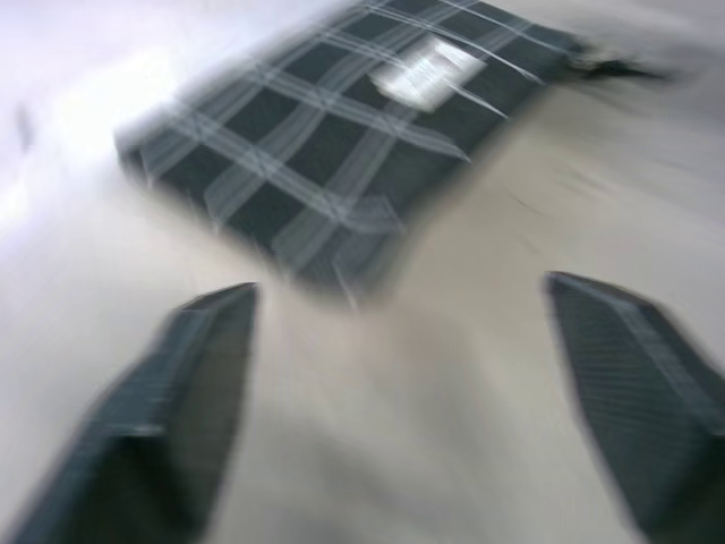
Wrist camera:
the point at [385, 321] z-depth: 14 cm
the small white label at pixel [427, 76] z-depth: 20 cm
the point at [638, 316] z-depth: 7 cm
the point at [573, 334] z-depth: 9 cm
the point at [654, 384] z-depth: 6 cm
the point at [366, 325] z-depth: 14 cm
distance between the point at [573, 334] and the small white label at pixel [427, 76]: 15 cm
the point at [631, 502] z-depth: 7 cm
